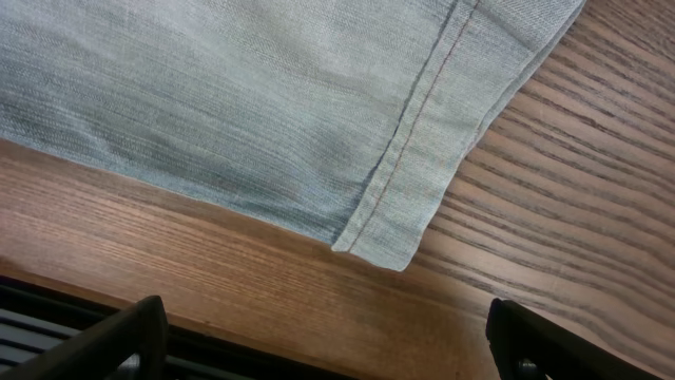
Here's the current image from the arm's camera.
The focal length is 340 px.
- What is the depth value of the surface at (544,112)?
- around 14.3 cm
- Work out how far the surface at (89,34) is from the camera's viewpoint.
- around 13.2 cm
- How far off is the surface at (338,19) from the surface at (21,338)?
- around 24.5 cm
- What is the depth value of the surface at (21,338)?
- around 19.6 cm
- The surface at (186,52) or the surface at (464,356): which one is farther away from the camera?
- the surface at (464,356)
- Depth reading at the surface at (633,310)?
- around 19.3 cm
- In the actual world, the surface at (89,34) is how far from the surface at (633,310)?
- around 30.2 cm
